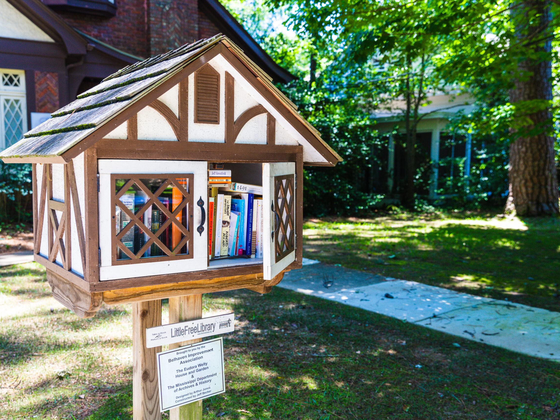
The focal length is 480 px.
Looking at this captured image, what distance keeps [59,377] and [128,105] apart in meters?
2.88

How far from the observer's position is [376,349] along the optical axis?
4.53m

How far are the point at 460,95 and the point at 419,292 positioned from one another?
13517mm

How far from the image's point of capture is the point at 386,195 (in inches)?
684

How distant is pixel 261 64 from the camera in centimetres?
1335

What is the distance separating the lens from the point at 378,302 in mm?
5921

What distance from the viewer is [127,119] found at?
1930 mm

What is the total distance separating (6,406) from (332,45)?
922cm

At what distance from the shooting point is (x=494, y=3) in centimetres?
664

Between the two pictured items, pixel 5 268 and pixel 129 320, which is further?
pixel 5 268

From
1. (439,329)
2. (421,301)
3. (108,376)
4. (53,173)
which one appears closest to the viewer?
(53,173)

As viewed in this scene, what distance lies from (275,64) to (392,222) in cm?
561

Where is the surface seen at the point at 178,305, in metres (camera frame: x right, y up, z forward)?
(-0.52, -0.49, 2.43)

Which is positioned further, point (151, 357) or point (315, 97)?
point (315, 97)

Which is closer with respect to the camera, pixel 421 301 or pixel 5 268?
pixel 421 301

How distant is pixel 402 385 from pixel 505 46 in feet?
17.9

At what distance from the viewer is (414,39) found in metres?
6.52

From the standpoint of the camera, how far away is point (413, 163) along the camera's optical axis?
16.3 m

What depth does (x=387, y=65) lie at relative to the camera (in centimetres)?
1727

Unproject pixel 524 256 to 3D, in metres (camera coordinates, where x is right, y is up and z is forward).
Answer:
(4.49, -0.86, 8.84)

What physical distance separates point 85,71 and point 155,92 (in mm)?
10170

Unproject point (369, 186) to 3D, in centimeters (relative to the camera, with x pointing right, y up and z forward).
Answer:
(330, 88, 1756)

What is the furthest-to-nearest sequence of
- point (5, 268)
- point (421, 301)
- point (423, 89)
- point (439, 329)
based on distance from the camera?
point (423, 89), point (5, 268), point (421, 301), point (439, 329)
